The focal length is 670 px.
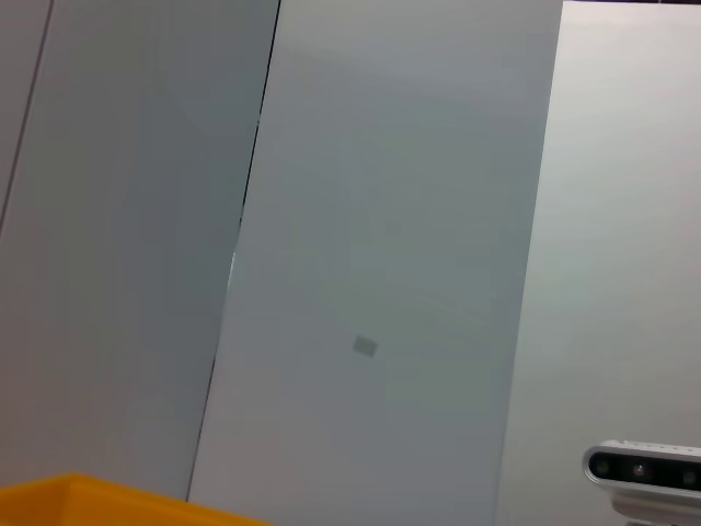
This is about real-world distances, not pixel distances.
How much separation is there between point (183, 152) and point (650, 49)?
2.930ft

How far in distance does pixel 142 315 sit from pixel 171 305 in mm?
57

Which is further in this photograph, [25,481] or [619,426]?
[619,426]

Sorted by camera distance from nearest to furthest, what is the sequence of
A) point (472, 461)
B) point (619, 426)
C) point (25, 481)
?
point (25, 481)
point (472, 461)
point (619, 426)

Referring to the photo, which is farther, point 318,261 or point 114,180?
point 318,261

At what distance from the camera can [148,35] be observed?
2.228ft

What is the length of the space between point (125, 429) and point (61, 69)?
0.371 m

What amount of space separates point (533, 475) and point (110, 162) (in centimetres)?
82.1

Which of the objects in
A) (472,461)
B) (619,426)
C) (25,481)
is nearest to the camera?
(25,481)

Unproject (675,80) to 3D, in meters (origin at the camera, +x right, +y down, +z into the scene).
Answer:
(0.590, -0.331, 1.198)

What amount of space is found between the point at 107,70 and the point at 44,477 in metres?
0.374

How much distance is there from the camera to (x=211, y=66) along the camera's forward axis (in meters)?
0.806

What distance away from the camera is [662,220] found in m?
1.159

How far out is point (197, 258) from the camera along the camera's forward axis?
0.823m

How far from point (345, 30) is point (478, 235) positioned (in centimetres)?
34.9

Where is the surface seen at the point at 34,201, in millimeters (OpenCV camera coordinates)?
(-253, -54, 553)

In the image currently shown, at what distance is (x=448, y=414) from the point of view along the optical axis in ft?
2.904

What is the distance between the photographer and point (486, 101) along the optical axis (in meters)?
0.937

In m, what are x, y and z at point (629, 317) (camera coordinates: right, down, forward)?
(0.481, 0.086, 1.131)

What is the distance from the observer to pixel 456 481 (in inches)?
34.42

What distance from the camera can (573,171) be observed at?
1.178 meters

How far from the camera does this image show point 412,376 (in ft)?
2.929

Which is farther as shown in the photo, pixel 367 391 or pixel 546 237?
pixel 546 237
